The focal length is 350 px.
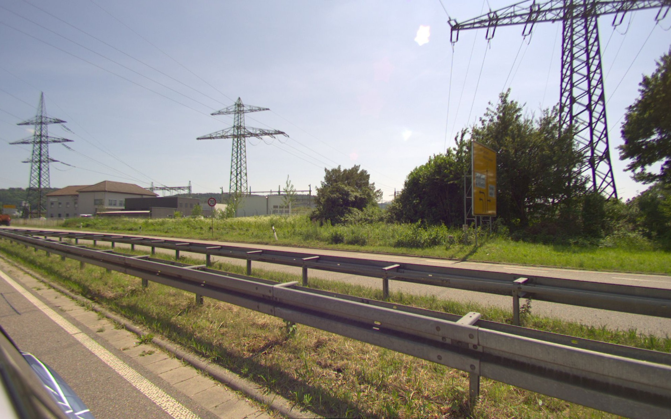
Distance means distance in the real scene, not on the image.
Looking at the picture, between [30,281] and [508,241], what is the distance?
18.6 metres

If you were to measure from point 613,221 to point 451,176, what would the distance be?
30.0 ft

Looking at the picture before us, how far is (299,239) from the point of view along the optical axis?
22866mm

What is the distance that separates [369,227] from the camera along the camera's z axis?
82.3 ft

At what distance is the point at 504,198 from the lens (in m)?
23.8

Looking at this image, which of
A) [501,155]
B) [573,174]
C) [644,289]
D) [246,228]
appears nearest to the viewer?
[644,289]

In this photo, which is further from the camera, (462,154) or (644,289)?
(462,154)

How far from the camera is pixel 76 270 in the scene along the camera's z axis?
29.0ft

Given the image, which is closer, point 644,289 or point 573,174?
point 644,289

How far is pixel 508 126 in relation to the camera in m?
22.9

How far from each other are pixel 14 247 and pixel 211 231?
1784cm

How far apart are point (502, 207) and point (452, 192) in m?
4.01

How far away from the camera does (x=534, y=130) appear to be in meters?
22.0

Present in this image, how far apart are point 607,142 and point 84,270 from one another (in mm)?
31329

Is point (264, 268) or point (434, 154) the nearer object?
point (264, 268)

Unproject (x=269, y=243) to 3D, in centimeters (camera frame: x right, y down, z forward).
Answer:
(-402, 231, 2319)

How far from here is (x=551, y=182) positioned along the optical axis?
65.2 feet

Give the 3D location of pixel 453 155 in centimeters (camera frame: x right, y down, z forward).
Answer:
(839, -347, 2381)

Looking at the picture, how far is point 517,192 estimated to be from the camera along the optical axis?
22619 mm

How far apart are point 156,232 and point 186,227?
313cm

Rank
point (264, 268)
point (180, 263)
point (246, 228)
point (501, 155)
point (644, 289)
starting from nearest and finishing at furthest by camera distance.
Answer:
point (644, 289) < point (180, 263) < point (264, 268) < point (501, 155) < point (246, 228)

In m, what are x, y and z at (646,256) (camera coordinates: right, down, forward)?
(12.83, 1.88, 14.13)

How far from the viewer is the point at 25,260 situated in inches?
438
